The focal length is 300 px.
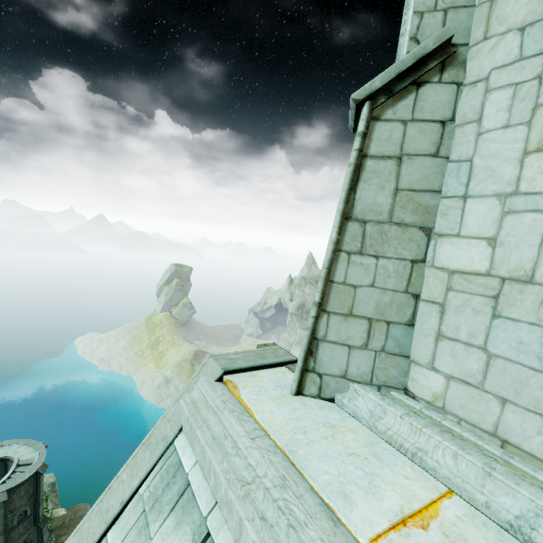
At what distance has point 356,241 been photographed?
3.45m

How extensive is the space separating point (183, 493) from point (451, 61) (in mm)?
5225

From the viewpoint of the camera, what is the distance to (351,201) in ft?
11.2

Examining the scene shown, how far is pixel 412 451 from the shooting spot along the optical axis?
111 inches

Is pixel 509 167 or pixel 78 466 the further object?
pixel 78 466

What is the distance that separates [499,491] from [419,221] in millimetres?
2404

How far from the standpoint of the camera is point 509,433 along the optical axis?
8.71 ft

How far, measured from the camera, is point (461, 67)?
3099mm

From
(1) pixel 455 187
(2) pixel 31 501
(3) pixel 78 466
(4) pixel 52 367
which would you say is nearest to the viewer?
(1) pixel 455 187

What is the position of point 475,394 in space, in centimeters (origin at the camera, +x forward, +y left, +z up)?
(288, -190, -115)

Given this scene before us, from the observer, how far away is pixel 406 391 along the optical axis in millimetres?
3459

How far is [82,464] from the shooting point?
49698 mm

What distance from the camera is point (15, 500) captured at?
24102 mm

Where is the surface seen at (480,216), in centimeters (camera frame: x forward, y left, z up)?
(292, -194, 51)

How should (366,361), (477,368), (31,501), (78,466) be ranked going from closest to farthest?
1. (477,368)
2. (366,361)
3. (31,501)
4. (78,466)

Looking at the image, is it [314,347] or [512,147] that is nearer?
[512,147]

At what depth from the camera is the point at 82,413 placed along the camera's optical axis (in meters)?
63.0

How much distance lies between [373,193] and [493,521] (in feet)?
9.75

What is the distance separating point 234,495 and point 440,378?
2.30 metres

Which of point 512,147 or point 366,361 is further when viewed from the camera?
point 366,361

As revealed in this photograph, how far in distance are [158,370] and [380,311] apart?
74374mm

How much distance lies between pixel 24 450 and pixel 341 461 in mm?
37615

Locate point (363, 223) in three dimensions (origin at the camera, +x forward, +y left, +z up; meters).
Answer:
(3.42, -1.02, 0.52)
